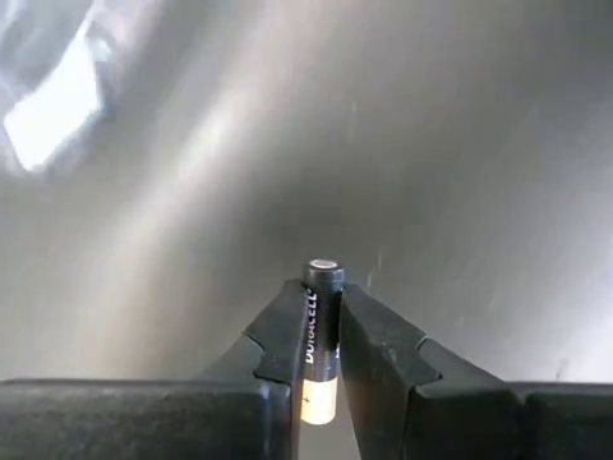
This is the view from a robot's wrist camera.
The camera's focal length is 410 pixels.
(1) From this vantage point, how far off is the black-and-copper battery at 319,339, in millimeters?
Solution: Somewhere near 103 millimeters.
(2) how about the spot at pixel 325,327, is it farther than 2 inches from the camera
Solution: Yes
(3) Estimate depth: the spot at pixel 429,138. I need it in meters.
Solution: Somewhere near 0.18 meters.
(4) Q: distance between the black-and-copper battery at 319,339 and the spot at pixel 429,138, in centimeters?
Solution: Around 11 centimeters, point to point.
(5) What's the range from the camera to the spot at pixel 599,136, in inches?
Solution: It's roughly 7 inches from the lens.
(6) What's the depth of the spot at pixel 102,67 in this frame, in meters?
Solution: Somewhere near 0.16 meters.
